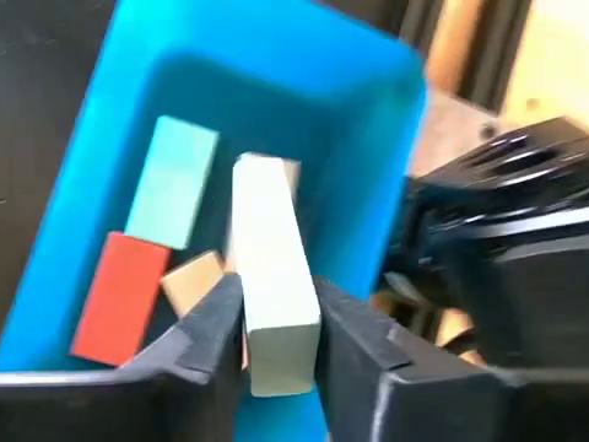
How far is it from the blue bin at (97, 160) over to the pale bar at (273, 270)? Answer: Approximately 5.2 inches
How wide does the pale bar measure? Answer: Approximately 0.6 inches
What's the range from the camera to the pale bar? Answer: Approximately 3.7 inches
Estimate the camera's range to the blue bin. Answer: Approximately 7.5 inches
